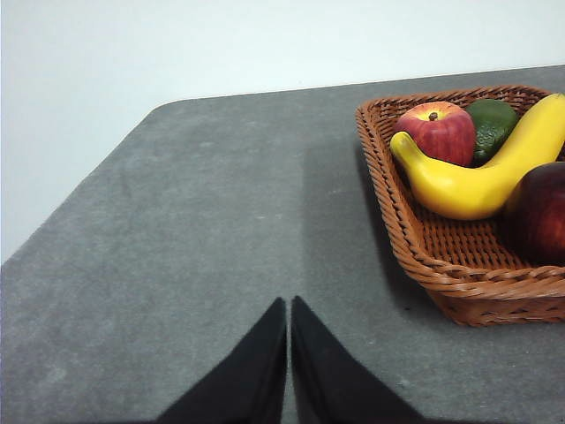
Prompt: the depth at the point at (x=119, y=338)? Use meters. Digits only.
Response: 0.27

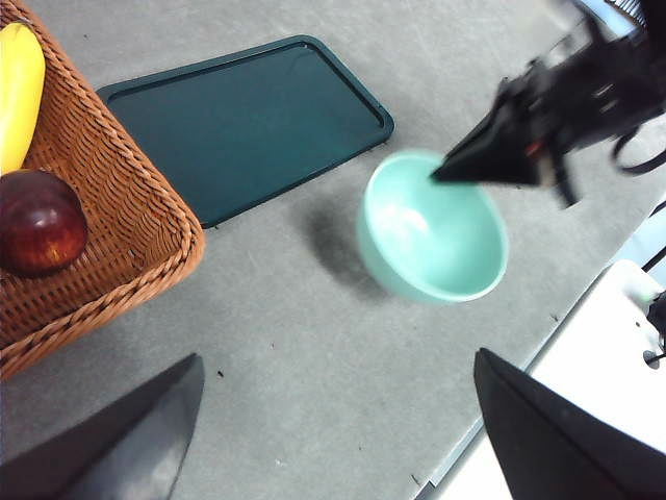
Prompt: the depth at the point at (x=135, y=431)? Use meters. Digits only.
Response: 0.09

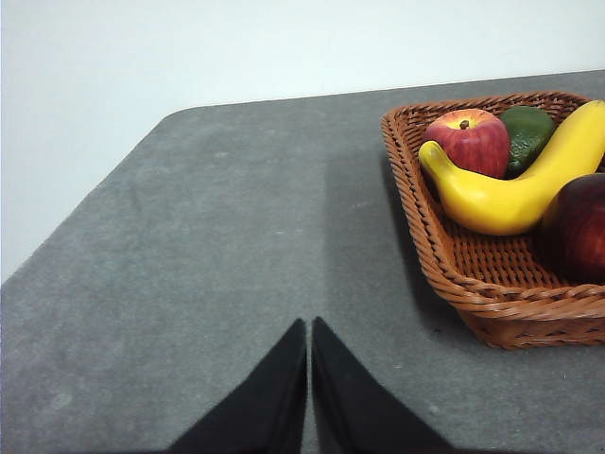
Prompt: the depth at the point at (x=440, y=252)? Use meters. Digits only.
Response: 0.23

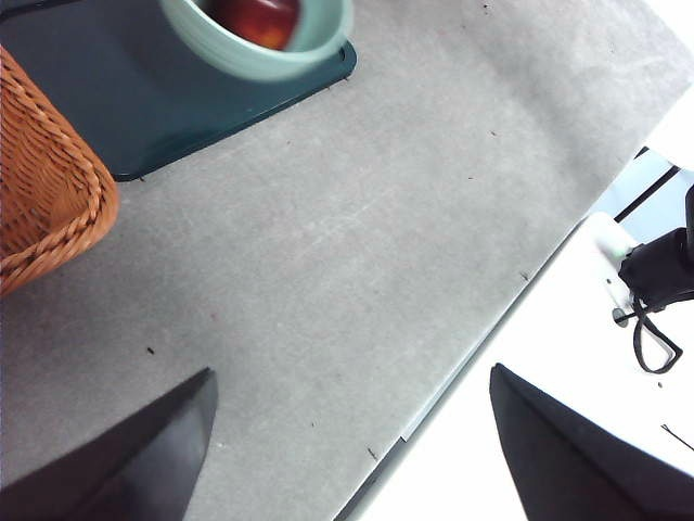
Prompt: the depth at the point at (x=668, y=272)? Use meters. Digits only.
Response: 0.46

